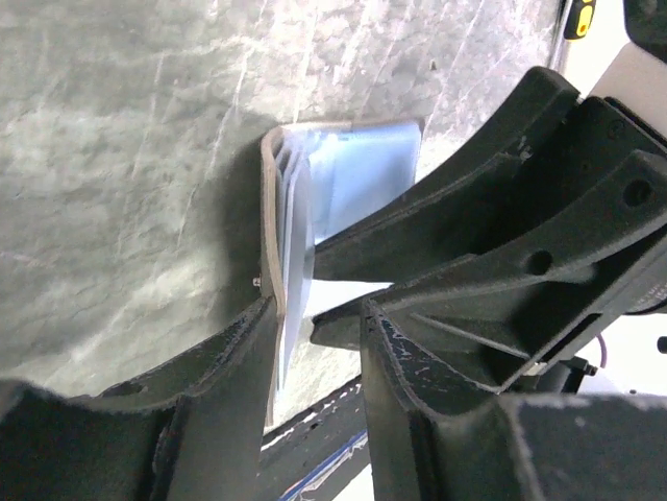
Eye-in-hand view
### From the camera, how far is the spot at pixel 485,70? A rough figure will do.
Roughly 35 centimeters.

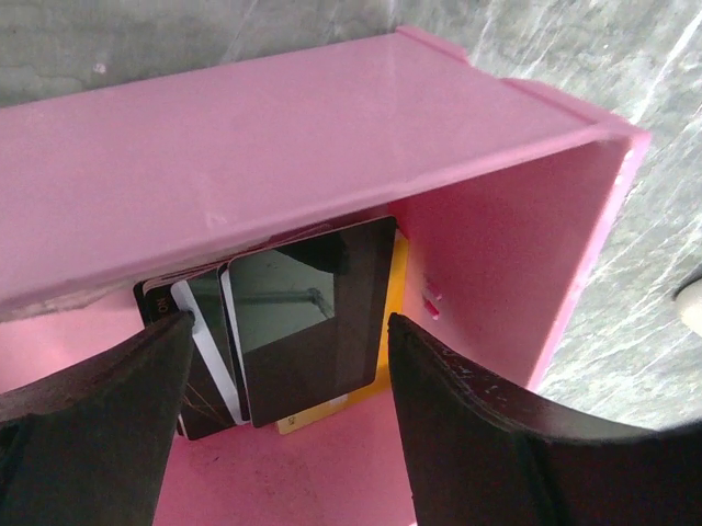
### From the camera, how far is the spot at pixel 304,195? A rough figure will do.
Roughly 7 centimeters.

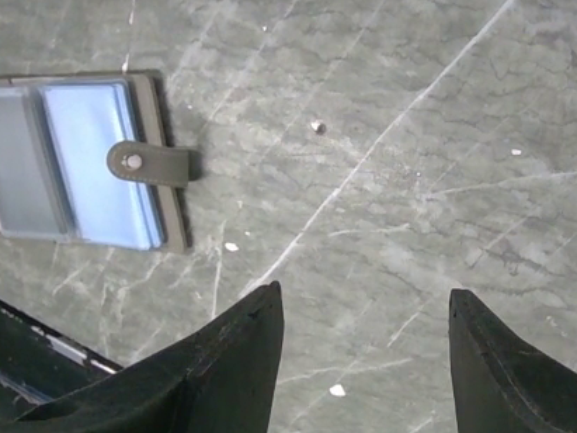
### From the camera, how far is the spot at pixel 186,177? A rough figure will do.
Roughly 35 centimeters.

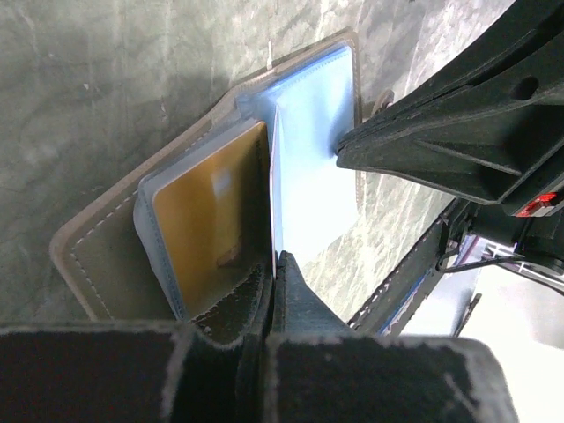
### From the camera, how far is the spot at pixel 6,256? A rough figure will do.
Roughly 10 centimeters.

